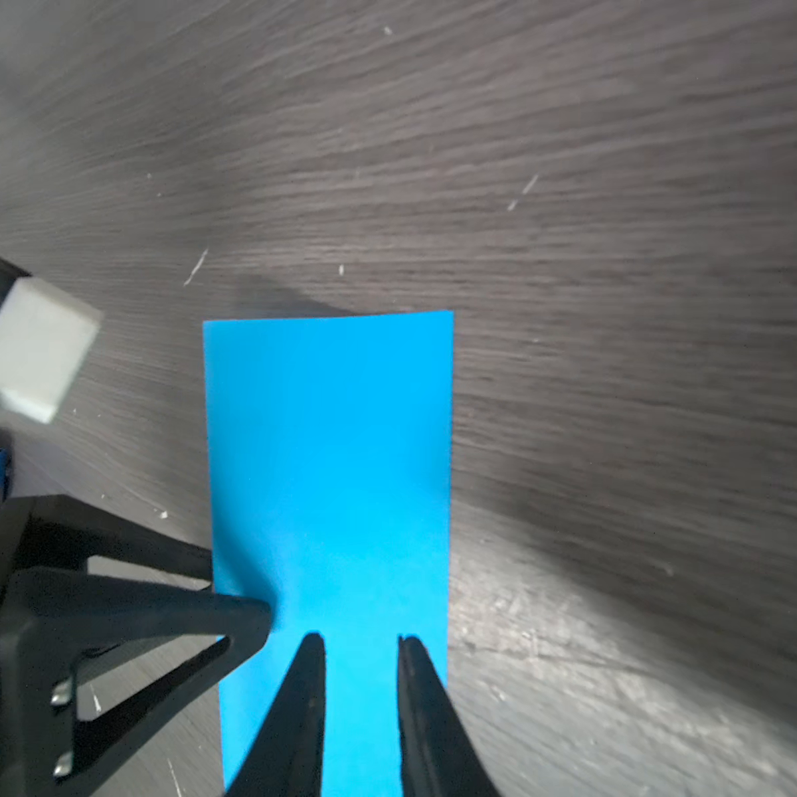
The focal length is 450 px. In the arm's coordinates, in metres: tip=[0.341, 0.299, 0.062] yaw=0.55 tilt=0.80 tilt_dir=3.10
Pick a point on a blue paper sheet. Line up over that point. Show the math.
Blue paper sheet: at (329, 394)
Where the gripper would land: (456, 584)
Error right in the image ≈ -0.040 m
Error up in the image ≈ 0.050 m
Image right, in the arm's axes = (cos(yaw), sin(yaw)) = (cos(0.55), sin(0.55)) = (0.853, 0.523)
Image up, in the arm's axes = (-sin(yaw), cos(yaw)) = (-0.523, 0.853)
Move = error right · image right + error up · image up = -0.040 · (0.853, 0.523) + 0.050 · (-0.523, 0.853) = (-0.060, 0.022) m
Target = tip + move = (0.341, 0.299) + (-0.060, 0.022) = (0.281, 0.321) m
Length of the move = √((-0.060)² + 0.022²) = 0.064 m
Lined up already (within 0.02 m)? 0.064 ≥ 0.02, so no
